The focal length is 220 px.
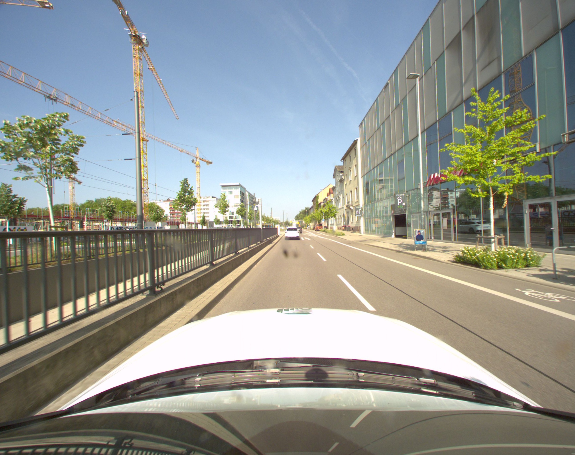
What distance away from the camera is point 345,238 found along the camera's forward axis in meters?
27.3

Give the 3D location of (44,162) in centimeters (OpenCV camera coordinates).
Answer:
(-938, -239, 819)

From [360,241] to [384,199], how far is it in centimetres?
745

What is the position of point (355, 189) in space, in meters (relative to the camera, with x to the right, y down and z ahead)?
(11.32, -6.40, 37.76)

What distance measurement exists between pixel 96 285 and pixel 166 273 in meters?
1.24

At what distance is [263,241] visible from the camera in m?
15.3

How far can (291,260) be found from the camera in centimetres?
1013

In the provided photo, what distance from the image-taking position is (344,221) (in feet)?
160

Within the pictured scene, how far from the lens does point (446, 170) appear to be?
29.1ft

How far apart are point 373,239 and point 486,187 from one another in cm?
1599

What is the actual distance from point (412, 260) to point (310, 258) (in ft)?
15.8

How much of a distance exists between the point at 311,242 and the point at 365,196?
1604 centimetres

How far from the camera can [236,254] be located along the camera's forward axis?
8.14 m

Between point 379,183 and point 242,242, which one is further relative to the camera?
point 379,183

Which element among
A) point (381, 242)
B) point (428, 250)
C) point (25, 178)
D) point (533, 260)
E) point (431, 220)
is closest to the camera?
point (533, 260)

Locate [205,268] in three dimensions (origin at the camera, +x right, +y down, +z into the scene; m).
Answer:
(-2.22, 1.07, 5.53)

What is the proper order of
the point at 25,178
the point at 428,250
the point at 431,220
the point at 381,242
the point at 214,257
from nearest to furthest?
1. the point at 214,257
2. the point at 25,178
3. the point at 428,250
4. the point at 431,220
5. the point at 381,242

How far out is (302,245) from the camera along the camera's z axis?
19.2 m

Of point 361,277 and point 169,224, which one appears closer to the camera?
point 361,277

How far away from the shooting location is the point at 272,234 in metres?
22.9

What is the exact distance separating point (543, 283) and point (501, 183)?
370 centimetres

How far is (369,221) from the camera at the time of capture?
105 feet

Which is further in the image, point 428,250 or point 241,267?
point 428,250
